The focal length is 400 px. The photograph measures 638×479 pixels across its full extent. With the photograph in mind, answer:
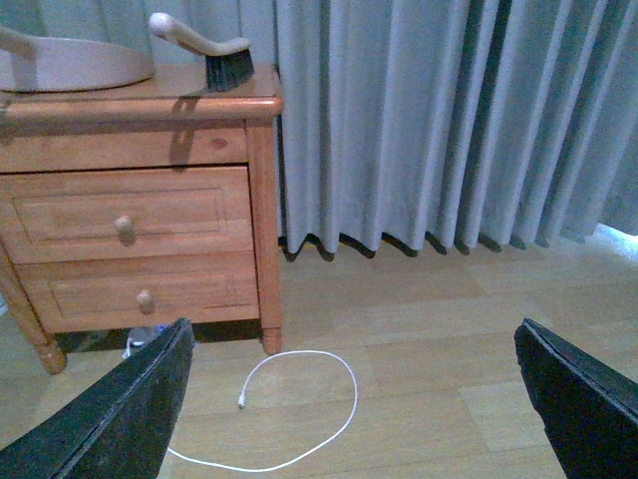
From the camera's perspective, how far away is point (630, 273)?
1.094 metres

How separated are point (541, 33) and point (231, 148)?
728 mm

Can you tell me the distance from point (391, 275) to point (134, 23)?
2.733 feet

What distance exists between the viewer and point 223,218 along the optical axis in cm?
62.8

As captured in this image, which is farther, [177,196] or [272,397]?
[272,397]

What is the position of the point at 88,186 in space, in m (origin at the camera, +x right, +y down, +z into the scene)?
(-0.339, -0.086, 0.579)

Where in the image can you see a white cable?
(356, 392)

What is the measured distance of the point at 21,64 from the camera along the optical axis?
1.717 feet

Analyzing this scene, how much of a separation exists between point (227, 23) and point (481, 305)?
87.0 cm

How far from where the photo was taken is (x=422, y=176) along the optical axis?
3.130ft

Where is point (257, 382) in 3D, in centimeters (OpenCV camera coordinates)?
(-12.1, 27.1, 77.8)

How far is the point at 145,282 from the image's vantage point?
0.670 meters

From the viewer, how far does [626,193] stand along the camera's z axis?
102.1cm

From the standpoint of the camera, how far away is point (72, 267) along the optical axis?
2.112ft

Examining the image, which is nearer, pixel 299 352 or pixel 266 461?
pixel 266 461

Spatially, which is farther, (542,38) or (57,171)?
(542,38)

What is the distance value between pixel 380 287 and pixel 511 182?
0.417 metres

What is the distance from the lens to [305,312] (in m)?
0.974
